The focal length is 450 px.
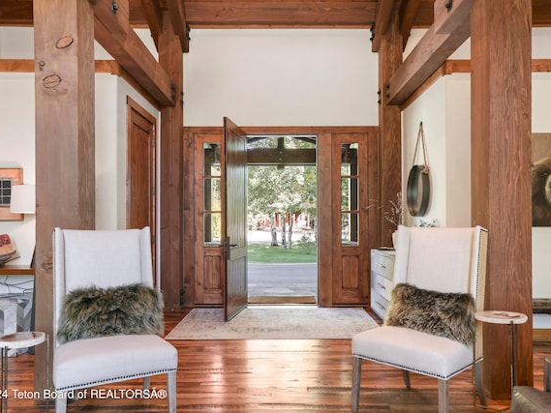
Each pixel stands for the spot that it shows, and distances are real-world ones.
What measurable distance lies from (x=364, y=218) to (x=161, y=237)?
8.47ft

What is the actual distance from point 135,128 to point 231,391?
9.76ft

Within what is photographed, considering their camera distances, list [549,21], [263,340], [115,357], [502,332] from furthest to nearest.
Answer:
[549,21], [263,340], [502,332], [115,357]

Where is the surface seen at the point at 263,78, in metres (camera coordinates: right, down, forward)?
(-0.15, -1.66, 5.81)

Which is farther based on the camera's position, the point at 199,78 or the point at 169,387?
the point at 199,78

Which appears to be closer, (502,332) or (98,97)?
(502,332)

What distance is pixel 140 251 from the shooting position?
9.16 ft

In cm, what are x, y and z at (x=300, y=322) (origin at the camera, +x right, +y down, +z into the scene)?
(27, 125, 482)

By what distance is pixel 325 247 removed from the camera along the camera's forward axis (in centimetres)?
574

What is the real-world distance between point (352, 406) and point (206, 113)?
422 cm

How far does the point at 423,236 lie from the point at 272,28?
3.99 m

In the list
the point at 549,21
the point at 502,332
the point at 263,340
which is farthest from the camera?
the point at 549,21

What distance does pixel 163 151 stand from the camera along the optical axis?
5625mm

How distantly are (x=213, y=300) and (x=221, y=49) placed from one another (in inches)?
128

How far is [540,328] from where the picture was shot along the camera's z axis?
3.97 m

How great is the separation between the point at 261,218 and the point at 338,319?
10109 millimetres

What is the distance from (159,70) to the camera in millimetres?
4865

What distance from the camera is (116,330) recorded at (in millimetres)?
2525

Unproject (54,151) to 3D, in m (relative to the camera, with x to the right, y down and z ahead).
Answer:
(-1.37, -0.34, 2.80)

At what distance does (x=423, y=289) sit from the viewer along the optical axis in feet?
9.03

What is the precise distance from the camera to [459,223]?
164 inches

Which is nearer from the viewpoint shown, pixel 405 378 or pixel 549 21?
pixel 405 378

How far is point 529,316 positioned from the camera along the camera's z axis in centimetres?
271
